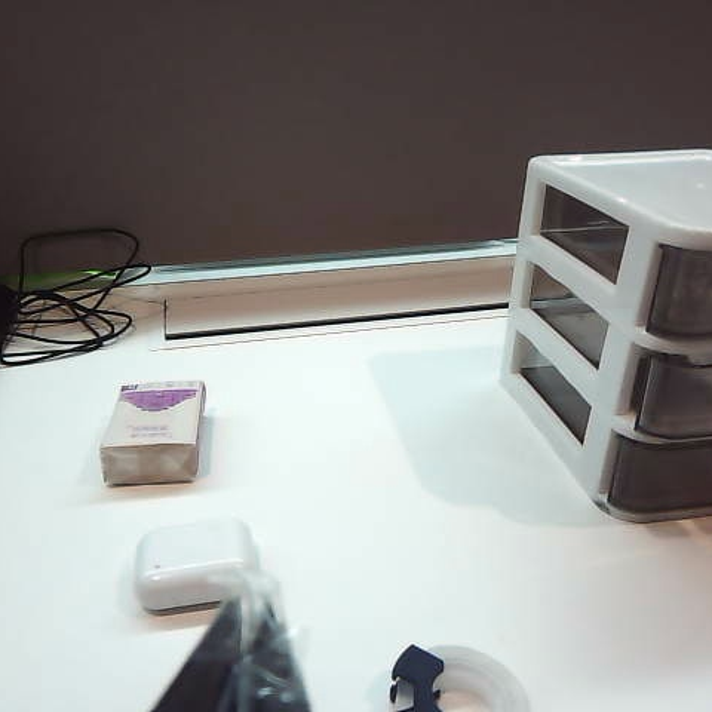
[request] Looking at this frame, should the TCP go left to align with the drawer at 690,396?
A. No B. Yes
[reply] A.
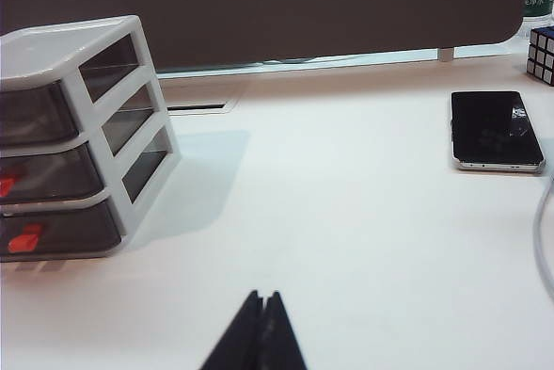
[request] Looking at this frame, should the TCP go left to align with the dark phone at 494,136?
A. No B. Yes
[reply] A.
